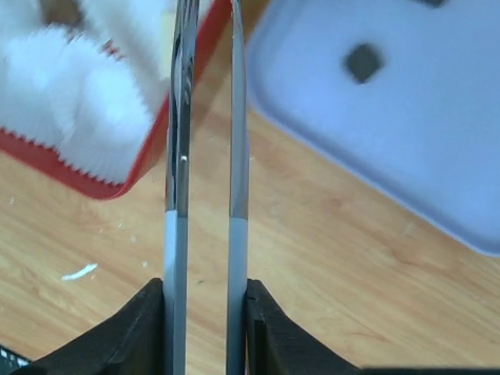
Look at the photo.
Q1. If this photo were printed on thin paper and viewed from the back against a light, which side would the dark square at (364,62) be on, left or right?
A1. left

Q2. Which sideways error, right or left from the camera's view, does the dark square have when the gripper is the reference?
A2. right

